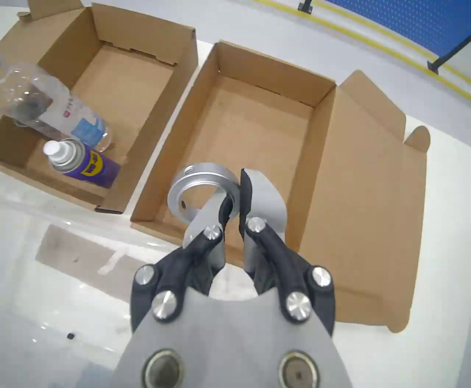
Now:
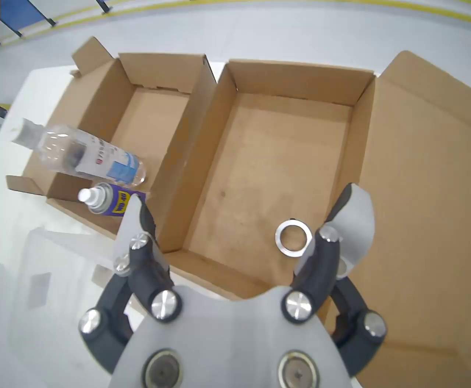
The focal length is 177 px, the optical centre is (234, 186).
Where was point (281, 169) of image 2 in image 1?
[255, 151]
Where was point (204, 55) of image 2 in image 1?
[193, 29]
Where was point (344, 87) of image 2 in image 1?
[311, 90]
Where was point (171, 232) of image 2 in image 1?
[148, 200]
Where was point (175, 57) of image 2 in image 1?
[162, 23]
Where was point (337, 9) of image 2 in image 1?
[298, 24]
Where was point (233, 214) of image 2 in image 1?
[210, 188]
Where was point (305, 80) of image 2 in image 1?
[282, 77]
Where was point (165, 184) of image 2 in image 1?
[141, 152]
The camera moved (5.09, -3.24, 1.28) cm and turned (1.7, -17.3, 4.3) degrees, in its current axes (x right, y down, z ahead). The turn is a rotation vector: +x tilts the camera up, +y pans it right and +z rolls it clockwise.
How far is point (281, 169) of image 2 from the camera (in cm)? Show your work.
Same point in image 1: (255, 151)
Lens distortion: small
Corrected for the turn = (255, 151) rotated by (-1.7, 17.3, -4.3) degrees = (310, 150)
Disparity in x = 310 − 281 = 29 px
Pixels from centre = 310 − 234 = 76 px
Depth = (focal length × move right − pixels from centre × move ahead) ÷ disparity = (177 × 5.09 − 76 × 1.28) ÷ 29 = (900.93 − 97.28) ÷ 29 = 803.65 ÷ 29 = 27.7 cm
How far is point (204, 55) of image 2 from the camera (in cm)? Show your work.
Same point in image 1: (193, 29)
Lens distortion: too large to triangulate
Depth by eye ≈ 28.0 cm
